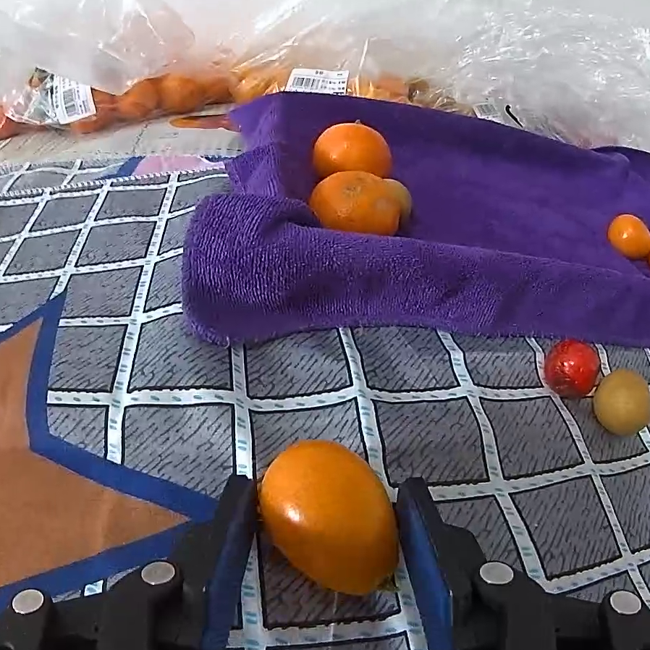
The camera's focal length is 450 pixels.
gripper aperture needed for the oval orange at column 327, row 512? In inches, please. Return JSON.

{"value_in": 1.6}

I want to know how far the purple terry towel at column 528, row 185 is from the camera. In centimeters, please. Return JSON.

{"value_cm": 29.5}

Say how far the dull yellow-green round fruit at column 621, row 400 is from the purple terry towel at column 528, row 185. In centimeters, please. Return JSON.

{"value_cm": 22.0}

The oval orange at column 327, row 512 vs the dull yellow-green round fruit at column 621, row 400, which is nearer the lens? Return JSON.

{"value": "oval orange"}

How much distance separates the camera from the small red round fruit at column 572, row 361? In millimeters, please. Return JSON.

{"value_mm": 155}

